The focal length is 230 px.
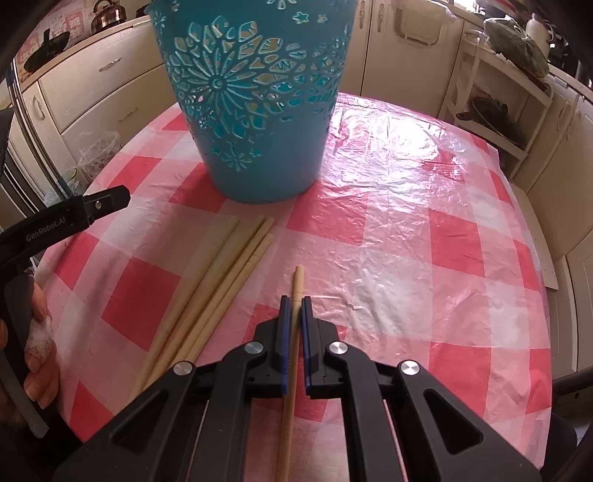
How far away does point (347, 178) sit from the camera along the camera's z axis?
0.188 meters

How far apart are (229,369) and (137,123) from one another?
1416 millimetres

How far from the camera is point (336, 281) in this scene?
139mm

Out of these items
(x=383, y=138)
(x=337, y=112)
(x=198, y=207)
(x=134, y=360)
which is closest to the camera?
(x=134, y=360)

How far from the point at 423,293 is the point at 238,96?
0.160m

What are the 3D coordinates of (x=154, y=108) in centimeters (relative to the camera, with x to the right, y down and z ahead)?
(-84.2, -83.0, 96.4)

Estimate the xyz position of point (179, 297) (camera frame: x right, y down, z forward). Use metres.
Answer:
(-0.076, 0.032, 0.131)

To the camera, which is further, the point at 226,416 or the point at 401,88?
the point at 401,88

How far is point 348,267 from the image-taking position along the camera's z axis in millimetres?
144

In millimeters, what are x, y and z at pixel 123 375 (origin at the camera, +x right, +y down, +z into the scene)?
(-112, 82, 97)

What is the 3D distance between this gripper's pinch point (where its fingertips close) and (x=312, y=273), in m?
0.026

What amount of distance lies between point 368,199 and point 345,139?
0.294 feet

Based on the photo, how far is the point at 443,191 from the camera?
183 millimetres

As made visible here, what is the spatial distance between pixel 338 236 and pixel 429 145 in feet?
0.618

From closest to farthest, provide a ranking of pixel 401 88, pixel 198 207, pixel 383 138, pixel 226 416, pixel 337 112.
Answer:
pixel 226 416 < pixel 198 207 < pixel 383 138 < pixel 337 112 < pixel 401 88

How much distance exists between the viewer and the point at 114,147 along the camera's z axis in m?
0.609

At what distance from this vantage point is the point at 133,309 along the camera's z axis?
12.3 cm

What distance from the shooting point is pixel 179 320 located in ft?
0.403

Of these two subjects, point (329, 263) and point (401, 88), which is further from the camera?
point (401, 88)

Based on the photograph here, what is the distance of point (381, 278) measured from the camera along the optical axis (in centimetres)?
13.9

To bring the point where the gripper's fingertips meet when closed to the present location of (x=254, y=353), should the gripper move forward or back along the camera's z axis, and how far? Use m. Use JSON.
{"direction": "back", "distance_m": 0.053}

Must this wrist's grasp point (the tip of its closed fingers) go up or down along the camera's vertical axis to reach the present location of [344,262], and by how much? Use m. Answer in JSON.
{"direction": "up", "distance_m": 0.027}

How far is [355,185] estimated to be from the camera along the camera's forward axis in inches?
7.25

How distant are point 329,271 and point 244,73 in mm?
123

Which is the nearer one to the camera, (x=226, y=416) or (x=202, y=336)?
(x=226, y=416)

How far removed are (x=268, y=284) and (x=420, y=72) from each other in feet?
3.404

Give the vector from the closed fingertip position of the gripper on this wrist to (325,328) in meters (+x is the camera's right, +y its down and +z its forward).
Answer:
(0.012, -0.001, -0.033)
